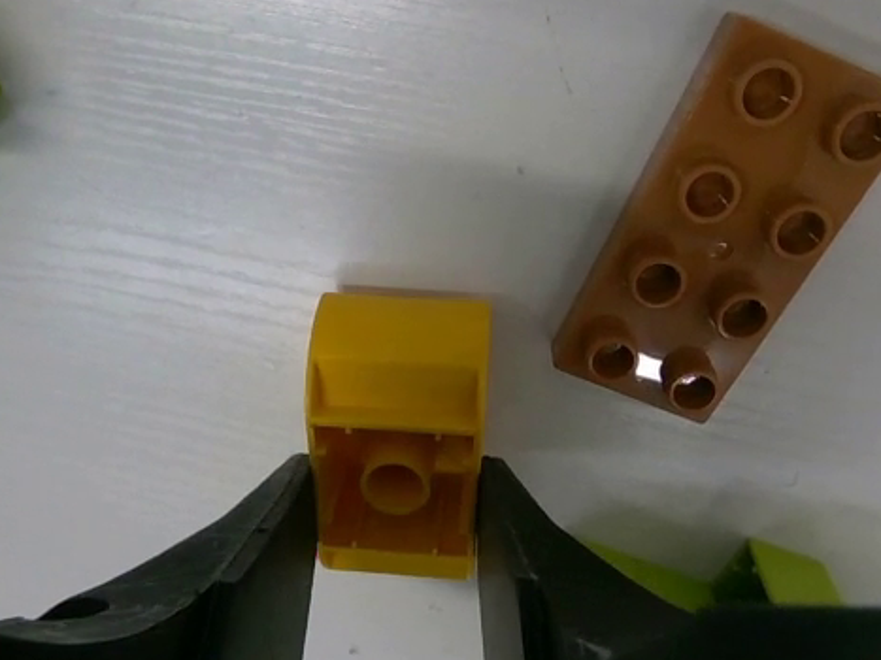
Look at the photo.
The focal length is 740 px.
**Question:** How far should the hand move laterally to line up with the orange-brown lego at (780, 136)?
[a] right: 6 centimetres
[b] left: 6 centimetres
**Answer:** a

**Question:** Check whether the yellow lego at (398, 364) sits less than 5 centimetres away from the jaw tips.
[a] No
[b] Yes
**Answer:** b

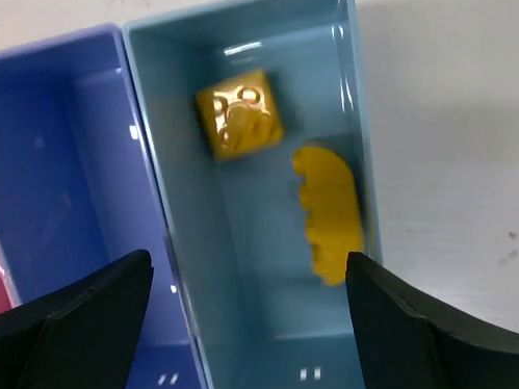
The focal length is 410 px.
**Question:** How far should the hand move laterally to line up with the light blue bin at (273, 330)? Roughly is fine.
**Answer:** Right: 1 centimetre.

